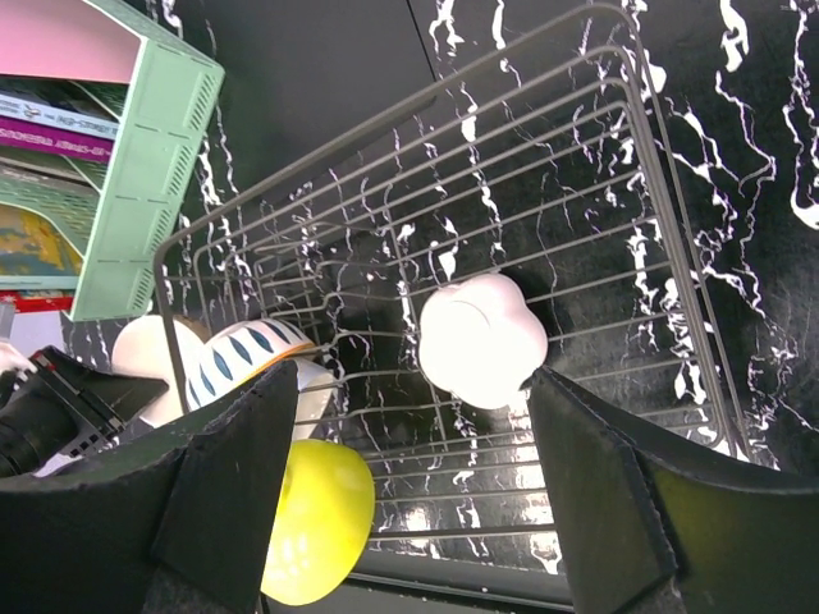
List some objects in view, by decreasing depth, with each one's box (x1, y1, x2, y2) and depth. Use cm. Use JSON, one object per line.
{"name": "light green plastic basket", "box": [0, 0, 224, 321], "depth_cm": 51.0}
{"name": "purple book", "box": [0, 116, 114, 162], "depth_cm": 49.3}
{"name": "metal wire dish rack", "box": [155, 4, 749, 594], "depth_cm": 36.4}
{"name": "yellow bowl", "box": [261, 440, 375, 606], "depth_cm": 31.6}

